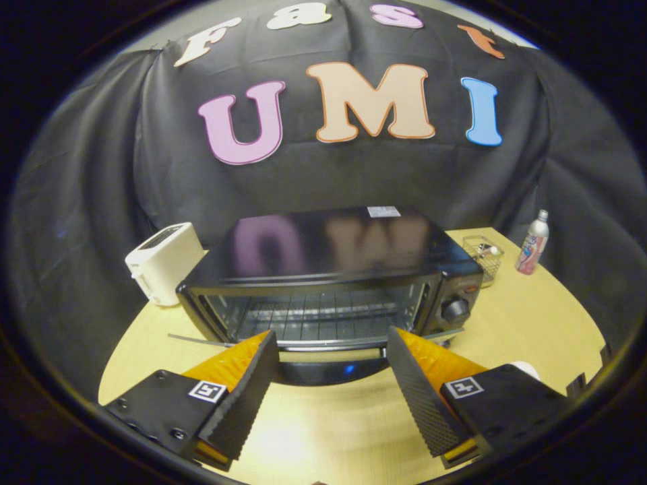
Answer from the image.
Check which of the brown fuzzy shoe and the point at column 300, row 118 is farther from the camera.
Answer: no brown fuzzy shoe in view
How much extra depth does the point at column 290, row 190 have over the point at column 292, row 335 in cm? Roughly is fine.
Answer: approximately 37 centimetres
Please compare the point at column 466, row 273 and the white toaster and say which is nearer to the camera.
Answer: the point at column 466, row 273
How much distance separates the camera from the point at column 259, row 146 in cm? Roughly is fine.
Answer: approximately 60 centimetres
